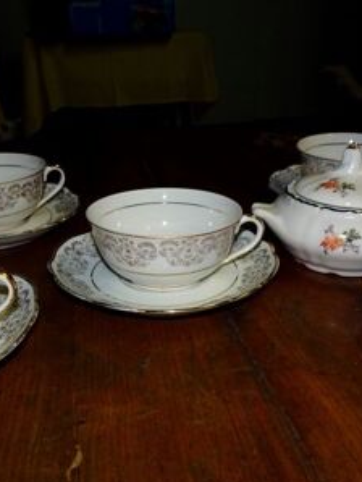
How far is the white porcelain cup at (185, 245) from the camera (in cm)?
35.3
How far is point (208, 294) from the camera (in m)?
0.353
